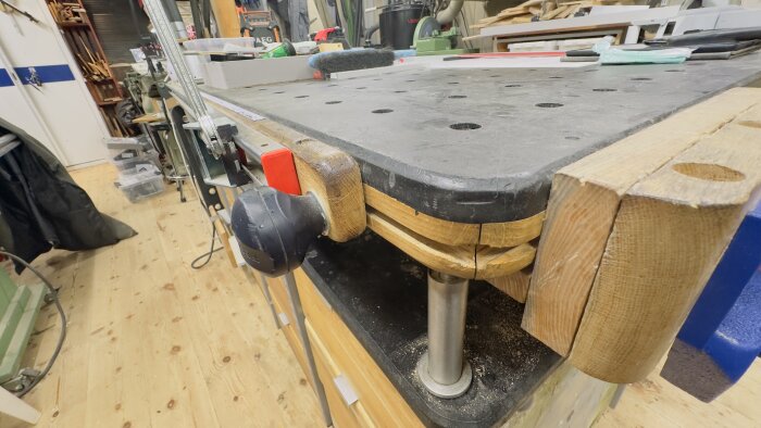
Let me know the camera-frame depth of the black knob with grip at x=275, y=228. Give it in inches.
8.3 inches

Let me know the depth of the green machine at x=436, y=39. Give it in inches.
46.1 inches

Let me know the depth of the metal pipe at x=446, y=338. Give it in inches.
9.7 inches

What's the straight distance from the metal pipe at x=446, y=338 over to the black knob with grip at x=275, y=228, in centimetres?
12.6 centimetres

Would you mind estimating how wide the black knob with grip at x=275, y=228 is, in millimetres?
47 millimetres

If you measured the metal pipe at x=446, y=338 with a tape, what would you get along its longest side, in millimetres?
79 millimetres

